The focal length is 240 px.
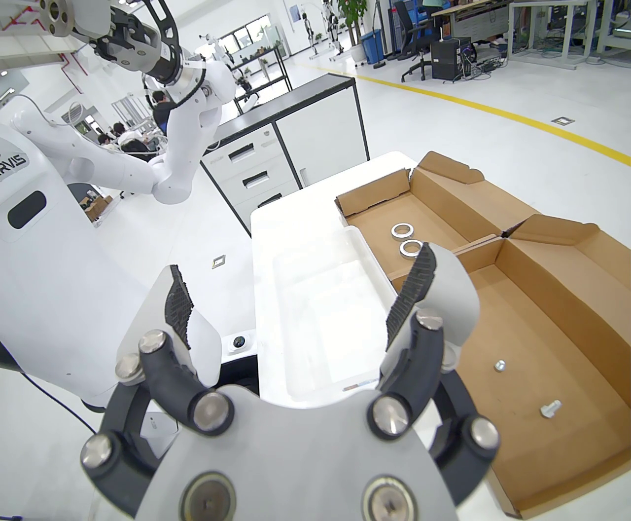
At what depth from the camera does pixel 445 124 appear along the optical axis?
2205 millimetres

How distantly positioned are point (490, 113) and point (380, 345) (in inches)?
107.92

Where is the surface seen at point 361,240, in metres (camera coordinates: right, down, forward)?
(0.114, -0.023, 0.471)

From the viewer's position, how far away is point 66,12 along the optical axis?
0.750 ft

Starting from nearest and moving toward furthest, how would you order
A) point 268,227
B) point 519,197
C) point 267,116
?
point 268,227 < point 267,116 < point 519,197

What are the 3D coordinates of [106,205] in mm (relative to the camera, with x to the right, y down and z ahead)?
(-3924, -932, 4673)

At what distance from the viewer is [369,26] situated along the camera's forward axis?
4.486 meters

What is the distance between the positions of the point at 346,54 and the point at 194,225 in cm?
559.7

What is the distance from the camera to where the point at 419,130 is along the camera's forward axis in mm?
2311

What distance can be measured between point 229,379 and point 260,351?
521 mm

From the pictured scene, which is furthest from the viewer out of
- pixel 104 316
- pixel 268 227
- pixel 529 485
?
pixel 268 227

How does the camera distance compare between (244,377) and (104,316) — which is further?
(244,377)

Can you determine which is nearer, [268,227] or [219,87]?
[219,87]

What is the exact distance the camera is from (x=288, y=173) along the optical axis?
1.140 metres

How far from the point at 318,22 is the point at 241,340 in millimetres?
6961

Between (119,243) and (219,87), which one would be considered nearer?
(219,87)

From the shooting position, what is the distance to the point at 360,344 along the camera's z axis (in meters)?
0.425

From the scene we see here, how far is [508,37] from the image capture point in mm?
2642

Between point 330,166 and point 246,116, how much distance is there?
47.9cm

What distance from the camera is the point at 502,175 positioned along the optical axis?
151.2 centimetres

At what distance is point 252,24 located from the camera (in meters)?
4.918

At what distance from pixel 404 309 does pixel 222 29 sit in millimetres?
6979

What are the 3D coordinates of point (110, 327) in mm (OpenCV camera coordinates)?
(-313, 123, 381)
